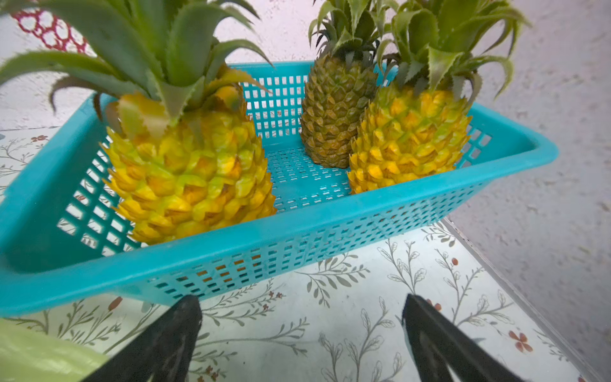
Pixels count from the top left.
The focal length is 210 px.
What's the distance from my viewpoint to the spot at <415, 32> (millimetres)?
143 millimetres
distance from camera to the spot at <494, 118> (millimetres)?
200 millimetres
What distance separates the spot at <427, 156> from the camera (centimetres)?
16.7 centimetres
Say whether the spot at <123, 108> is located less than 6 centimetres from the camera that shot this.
No
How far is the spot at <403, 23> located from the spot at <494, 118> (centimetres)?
13.5 centimetres
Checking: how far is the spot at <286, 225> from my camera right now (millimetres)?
97 millimetres
